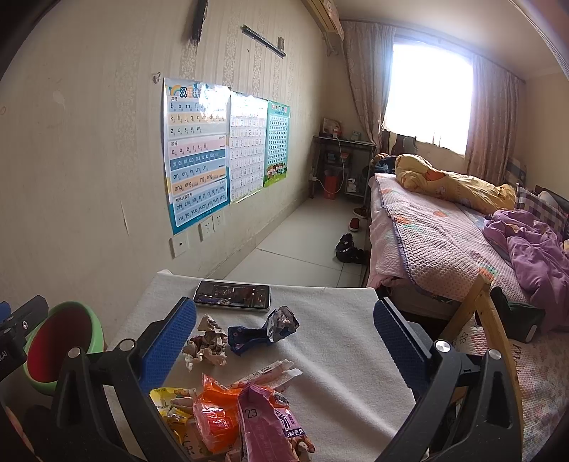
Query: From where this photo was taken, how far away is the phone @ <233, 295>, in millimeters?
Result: 441 millimeters
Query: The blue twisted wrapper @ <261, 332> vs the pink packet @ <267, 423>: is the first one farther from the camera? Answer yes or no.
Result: Yes
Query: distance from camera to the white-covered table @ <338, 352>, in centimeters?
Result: 34.1 centimeters
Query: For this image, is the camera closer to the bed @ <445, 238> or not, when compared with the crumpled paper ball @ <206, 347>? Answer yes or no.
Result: No
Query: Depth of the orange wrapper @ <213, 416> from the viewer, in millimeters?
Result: 181 millimeters
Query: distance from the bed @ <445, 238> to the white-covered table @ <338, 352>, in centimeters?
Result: 66.6 centimeters
